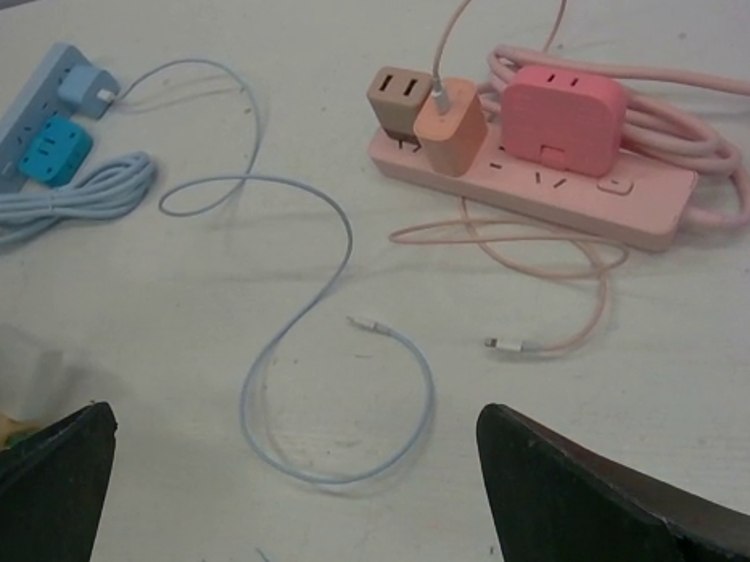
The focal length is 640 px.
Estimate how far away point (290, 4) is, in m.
0.57
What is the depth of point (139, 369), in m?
0.48
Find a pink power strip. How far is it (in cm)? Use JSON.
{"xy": [633, 205], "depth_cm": 35.2}
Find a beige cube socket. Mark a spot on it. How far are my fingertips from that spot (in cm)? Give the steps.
Where the fingertips would meet: at (295, 419), depth ≈ 14.9 cm
Beige cube socket: at (396, 95), depth ≈ 39.0 cm
Ahead = object depth - fingertip depth = 39.0 - 14.9 = 24.1 cm
Right of the fingertips ≈ 6.1 cm
Down from the fingertips ≈ -17.1 cm
Straight-line distance = sqrt(ahead^2 + right^2 + down^2) = sqrt(24.1^2 + 6.1^2 + (-17.1)^2) = 30.2 cm
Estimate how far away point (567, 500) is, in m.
0.10
